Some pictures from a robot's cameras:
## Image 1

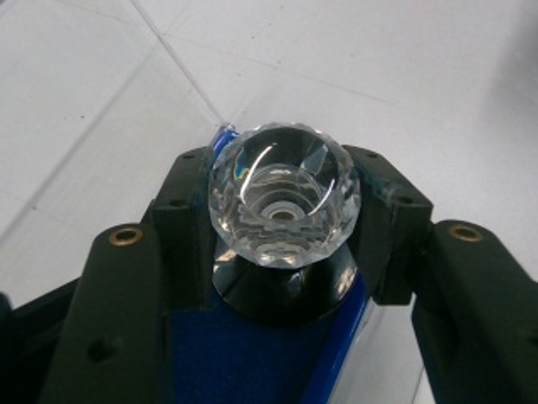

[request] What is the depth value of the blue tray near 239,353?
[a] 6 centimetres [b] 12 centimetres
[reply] b
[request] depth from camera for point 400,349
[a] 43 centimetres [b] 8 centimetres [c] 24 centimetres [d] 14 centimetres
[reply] d
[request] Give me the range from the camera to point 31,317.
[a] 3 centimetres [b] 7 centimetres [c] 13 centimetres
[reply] b
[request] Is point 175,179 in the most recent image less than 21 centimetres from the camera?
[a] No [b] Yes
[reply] b
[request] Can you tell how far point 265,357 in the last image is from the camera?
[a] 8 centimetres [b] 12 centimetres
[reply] b
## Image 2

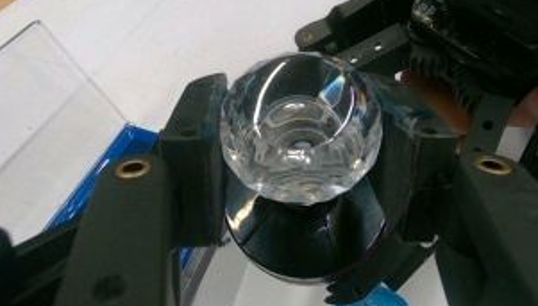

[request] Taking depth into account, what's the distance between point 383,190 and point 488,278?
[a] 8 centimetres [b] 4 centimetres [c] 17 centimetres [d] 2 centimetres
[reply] b
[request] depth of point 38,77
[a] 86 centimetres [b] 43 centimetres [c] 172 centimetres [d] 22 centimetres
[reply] d
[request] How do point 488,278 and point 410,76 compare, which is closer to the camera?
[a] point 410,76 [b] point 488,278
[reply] b
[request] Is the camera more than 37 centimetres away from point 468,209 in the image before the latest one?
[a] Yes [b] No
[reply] b
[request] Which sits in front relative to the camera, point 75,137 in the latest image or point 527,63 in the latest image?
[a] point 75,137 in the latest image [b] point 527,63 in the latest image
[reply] b
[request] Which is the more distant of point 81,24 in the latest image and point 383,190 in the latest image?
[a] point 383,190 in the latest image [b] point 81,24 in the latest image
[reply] b
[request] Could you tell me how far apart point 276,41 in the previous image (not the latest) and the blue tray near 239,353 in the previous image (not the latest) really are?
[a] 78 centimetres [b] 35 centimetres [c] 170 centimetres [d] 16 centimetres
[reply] d
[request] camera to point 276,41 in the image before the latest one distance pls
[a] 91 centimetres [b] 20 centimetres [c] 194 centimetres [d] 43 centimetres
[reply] b
